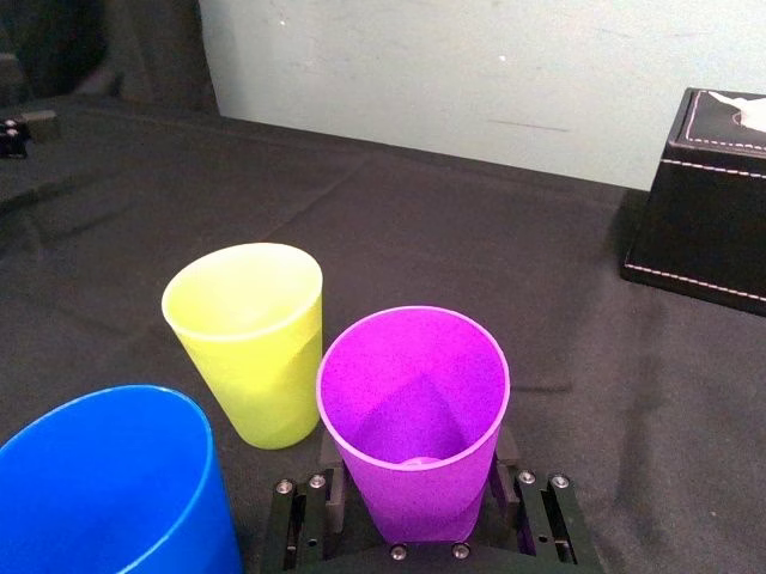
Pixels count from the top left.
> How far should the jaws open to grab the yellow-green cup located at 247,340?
Around 55 millimeters.
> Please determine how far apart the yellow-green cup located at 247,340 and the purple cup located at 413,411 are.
Around 69 millimeters.
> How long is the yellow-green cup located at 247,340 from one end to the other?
Around 91 millimeters.
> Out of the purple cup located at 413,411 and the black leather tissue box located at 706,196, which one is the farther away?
The black leather tissue box.
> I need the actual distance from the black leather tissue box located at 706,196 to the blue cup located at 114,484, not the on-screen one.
Around 323 millimeters.
